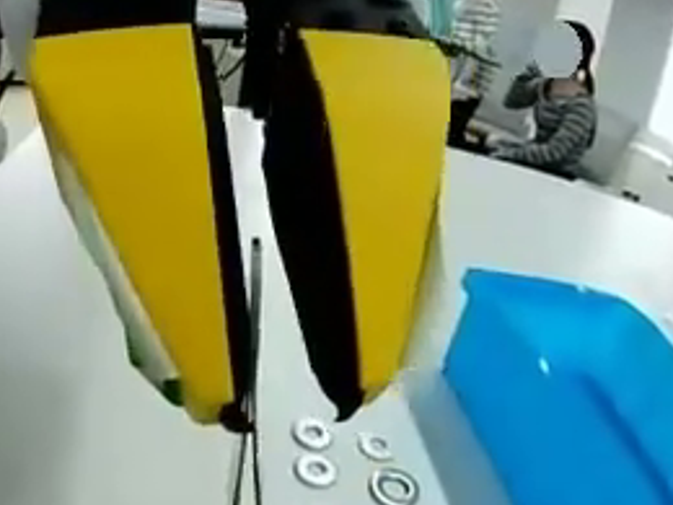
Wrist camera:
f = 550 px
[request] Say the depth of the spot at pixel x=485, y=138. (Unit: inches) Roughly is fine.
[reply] 99 in
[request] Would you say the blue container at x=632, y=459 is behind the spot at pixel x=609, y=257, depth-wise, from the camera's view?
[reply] no
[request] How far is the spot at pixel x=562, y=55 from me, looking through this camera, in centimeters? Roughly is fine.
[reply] 199 cm
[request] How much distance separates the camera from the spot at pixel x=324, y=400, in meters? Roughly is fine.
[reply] 0.22 m
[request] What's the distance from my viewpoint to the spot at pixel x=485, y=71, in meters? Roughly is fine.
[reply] 2.16 m
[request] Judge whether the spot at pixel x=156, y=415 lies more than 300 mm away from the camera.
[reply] no
